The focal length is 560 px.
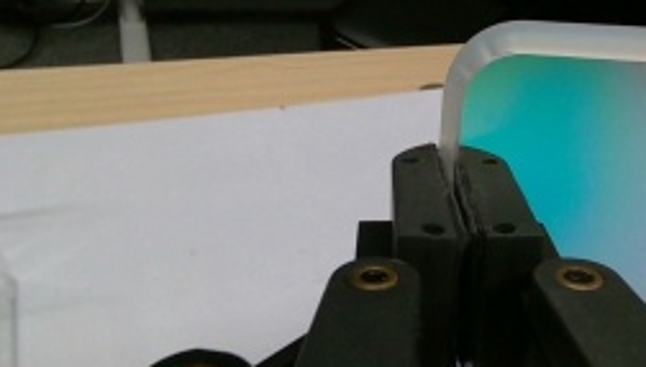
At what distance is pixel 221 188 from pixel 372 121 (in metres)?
0.119

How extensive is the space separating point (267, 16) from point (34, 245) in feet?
5.207

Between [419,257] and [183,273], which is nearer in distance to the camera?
[419,257]

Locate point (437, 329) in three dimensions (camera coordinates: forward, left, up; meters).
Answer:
(0.083, -0.017, -0.022)

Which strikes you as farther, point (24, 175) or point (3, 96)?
point (3, 96)

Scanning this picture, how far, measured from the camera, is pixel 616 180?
4.83 inches

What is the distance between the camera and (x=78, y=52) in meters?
1.531

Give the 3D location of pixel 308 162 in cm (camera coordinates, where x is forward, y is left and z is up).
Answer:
(34.6, 0.7, 1.2)

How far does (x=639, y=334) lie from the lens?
2.26 inches

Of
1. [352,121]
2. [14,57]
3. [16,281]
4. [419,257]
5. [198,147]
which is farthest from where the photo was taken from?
[14,57]

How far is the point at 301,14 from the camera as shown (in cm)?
181.0

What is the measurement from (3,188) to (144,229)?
0.074 m

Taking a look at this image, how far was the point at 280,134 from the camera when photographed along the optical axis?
0.362 metres

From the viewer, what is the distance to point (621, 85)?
0.108 m

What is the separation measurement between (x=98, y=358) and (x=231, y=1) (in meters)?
1.709

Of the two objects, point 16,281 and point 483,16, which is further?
point 483,16

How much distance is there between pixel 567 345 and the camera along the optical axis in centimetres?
5.9

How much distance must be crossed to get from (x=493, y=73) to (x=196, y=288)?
198 millimetres

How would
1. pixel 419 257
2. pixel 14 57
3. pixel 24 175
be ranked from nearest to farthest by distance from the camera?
1. pixel 419 257
2. pixel 24 175
3. pixel 14 57

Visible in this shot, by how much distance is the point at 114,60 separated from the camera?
1.525 meters

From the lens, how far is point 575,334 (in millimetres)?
59

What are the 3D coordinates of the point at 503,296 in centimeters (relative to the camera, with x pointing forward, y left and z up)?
(7.9, -2.7, -1.7)

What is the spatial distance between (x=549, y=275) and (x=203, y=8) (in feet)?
5.925
